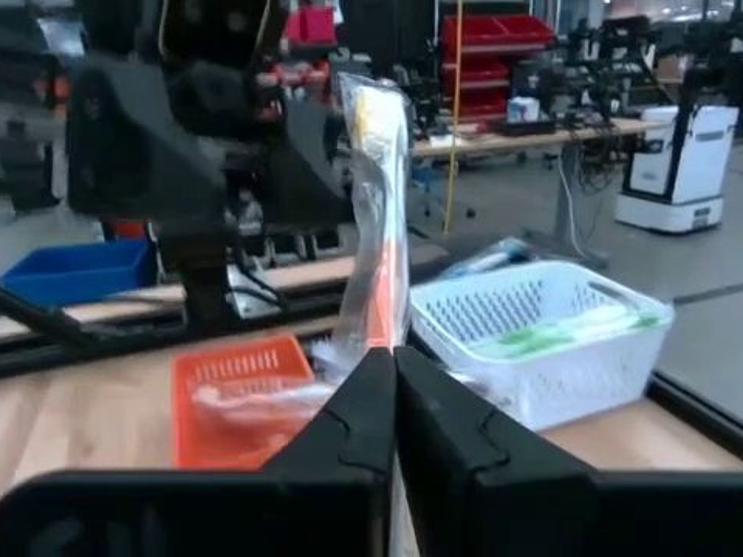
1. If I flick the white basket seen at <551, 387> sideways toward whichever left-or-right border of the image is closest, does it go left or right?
right
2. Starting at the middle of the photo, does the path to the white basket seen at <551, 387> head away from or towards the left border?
away from
